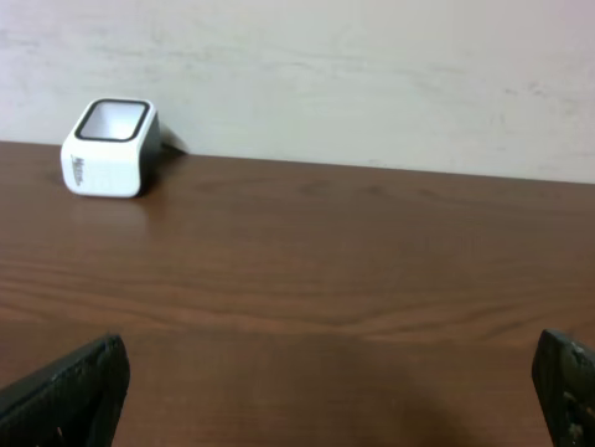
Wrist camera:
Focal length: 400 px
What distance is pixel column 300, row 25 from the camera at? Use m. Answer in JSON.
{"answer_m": 0.527}
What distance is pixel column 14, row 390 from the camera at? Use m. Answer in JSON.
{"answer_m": 0.070}
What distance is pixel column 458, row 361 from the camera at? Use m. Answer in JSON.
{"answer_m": 0.304}
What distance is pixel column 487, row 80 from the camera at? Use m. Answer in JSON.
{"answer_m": 0.546}
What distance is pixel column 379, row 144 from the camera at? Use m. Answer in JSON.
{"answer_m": 0.602}
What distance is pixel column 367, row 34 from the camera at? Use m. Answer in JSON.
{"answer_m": 0.526}
